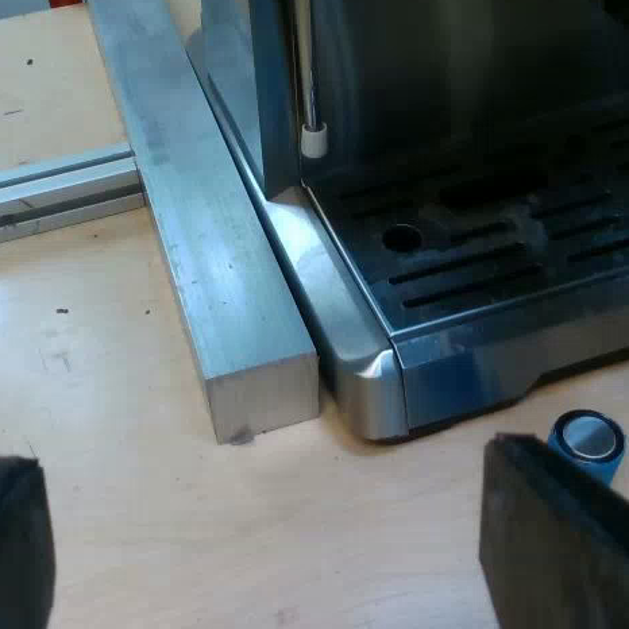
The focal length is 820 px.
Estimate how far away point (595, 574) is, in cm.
8.7
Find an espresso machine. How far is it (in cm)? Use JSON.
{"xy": [451, 251], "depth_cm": 37.7}
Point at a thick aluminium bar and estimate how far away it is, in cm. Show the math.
Position in the image: (195, 238)
Endpoints: (152, 215), (244, 188)
Size in the image = sqrt((244 - 152)**2 + (215 - 188)**2) = 96 px
True size ~ 5.0 cm
Distance = focal length * true size / size in the image = 820 * 5.0 / 96 = 42.7 cm
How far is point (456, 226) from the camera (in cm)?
38.9
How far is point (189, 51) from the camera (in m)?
0.520
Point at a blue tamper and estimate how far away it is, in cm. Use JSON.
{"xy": [587, 443], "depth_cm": 29.1}
